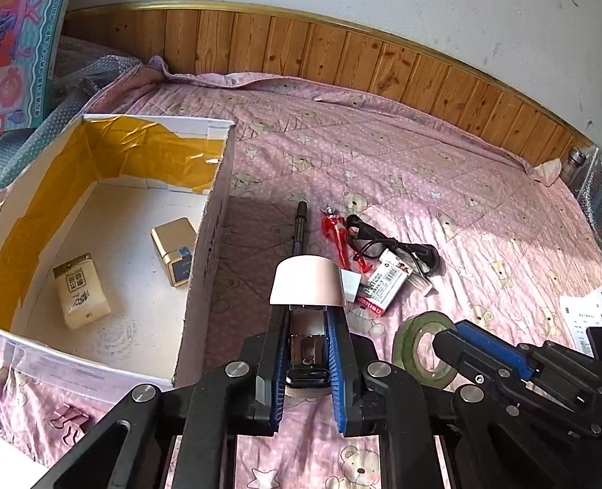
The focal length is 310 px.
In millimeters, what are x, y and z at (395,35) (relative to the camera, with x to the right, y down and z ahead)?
(228, -502, 583)

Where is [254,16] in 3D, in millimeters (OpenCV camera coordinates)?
(-113, -534, 564)

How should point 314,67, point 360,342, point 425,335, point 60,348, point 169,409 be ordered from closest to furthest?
point 169,409
point 360,342
point 425,335
point 60,348
point 314,67

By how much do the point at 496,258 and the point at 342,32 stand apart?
596mm

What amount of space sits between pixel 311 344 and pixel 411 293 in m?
0.30

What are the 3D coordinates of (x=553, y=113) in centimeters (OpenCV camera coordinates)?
(79.5, -40.1, 64.6)

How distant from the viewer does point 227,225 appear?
0.39 m

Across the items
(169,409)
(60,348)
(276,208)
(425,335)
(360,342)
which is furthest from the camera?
(276,208)

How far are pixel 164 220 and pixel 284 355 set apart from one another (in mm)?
339

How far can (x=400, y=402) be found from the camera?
6.7cm

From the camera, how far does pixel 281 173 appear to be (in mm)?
487

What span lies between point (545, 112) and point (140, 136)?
1.04 metres

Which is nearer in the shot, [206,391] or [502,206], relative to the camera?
[206,391]

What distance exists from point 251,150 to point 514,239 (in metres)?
0.54

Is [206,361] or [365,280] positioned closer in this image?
[206,361]

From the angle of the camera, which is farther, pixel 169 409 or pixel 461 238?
pixel 461 238

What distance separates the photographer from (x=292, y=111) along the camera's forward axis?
0.63 meters

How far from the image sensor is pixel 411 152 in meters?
0.64

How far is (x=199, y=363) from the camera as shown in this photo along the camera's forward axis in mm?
229

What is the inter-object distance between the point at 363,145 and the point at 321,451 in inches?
22.05

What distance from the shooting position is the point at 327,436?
0.24 metres

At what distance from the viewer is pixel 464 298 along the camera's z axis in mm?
378

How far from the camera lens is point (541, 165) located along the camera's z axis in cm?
77.0
